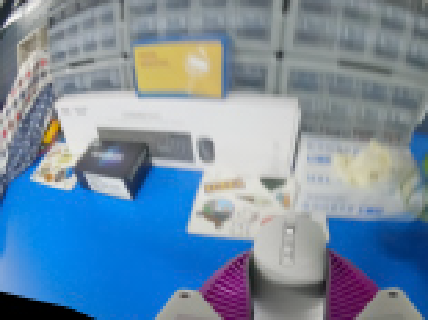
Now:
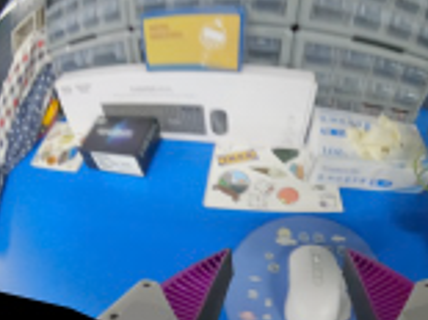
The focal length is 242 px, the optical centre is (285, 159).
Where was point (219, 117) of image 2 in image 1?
[206, 145]
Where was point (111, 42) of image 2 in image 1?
[108, 68]
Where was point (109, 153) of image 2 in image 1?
[100, 174]
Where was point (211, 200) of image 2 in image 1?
[194, 226]
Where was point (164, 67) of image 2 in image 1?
[153, 94]
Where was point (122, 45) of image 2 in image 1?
[118, 72]
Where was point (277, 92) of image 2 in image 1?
[261, 119]
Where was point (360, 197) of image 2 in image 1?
[349, 226]
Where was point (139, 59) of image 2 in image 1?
[132, 86]
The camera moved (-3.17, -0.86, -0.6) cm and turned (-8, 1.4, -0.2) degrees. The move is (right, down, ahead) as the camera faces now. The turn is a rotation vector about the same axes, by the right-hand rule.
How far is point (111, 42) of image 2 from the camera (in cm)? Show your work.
Match in image 1: (108, 68)
Lens distortion: too large to triangulate
Depth by eye ≈ 31.9 cm
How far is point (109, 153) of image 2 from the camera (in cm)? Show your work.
Match in image 1: (100, 174)
Lens distortion: too large to triangulate
Depth by eye ≈ 31.2 cm
